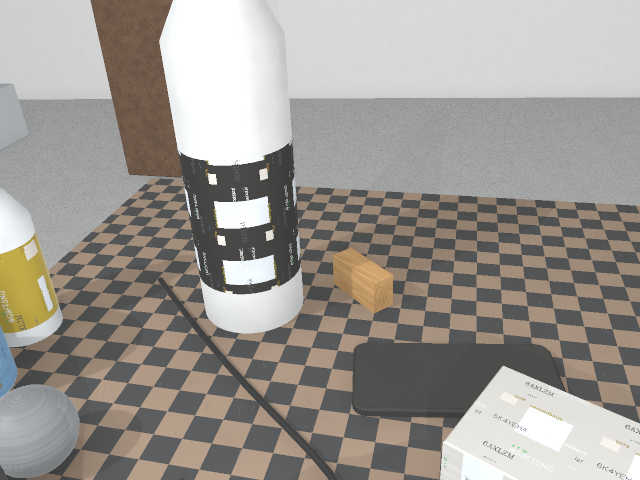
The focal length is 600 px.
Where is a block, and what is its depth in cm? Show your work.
Pixel: (363, 280)
Opposite edges: (333, 256), (392, 301)
Size in pixels = √((392 − 333)² + (301 − 256)²) = 74 px
Real size ≈ 6.7 cm
Depth = focal length × real size ÷ size in pixels = 600 × 6.7 ÷ 74 = 54.3 cm
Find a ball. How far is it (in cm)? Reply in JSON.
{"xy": [36, 430], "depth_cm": 35.9}
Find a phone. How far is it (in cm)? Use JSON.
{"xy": [438, 375], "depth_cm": 43.8}
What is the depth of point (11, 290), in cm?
47.6
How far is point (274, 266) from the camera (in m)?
0.48
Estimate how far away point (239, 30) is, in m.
0.39
